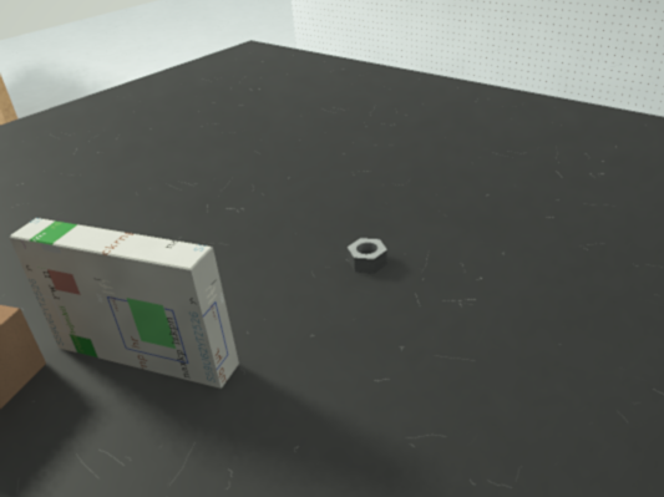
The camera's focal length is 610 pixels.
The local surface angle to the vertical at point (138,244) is 90 deg.
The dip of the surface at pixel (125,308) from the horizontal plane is 90 deg.
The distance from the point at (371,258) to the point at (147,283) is 169 millimeters.
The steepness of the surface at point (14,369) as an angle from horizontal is 90 deg.
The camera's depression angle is 33 deg.
